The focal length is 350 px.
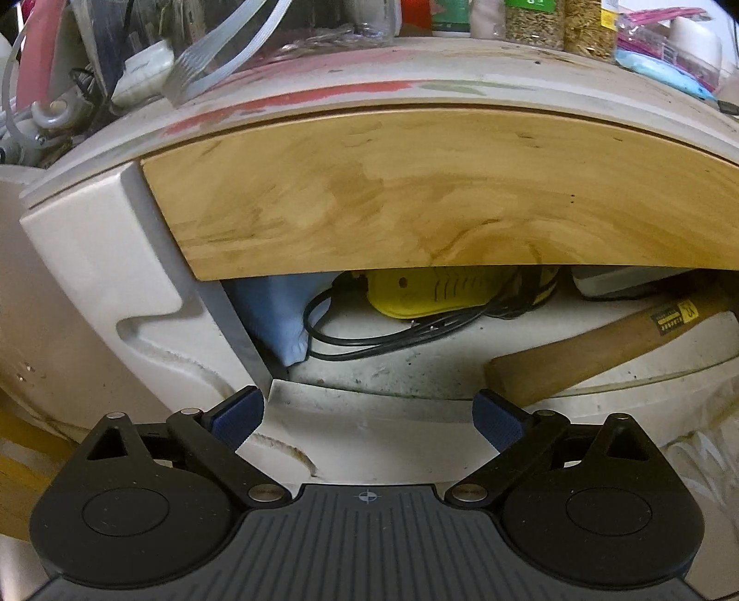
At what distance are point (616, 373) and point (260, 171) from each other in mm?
222

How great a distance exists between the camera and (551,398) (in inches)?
6.88

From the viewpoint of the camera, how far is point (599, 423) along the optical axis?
166mm

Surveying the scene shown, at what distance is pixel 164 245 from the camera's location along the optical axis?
0.089 meters

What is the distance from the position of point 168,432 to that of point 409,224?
0.089 meters

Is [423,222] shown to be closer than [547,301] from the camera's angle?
Yes

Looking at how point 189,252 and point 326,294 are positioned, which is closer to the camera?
point 189,252

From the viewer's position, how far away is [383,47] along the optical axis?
116mm

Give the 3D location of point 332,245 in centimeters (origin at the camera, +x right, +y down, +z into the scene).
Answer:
(-0.9, -1.8, 9.4)

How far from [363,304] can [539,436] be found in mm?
157

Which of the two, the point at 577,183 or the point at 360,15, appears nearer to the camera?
the point at 577,183

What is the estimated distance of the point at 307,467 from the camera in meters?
0.220

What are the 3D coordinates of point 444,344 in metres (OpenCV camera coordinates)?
(0.047, 0.019, 0.209)

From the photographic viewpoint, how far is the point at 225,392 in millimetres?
150

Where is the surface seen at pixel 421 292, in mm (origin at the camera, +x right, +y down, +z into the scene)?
(30, -11, 185)

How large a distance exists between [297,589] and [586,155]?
0.348ft

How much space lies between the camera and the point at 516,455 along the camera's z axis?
73mm

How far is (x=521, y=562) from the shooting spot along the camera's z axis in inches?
1.60

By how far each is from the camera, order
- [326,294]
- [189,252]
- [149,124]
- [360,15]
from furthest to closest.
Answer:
[326,294], [360,15], [189,252], [149,124]

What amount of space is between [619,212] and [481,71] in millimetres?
55

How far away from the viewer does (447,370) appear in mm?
198

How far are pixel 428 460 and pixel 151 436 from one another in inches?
6.13

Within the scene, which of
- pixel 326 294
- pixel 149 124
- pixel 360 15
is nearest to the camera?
pixel 149 124
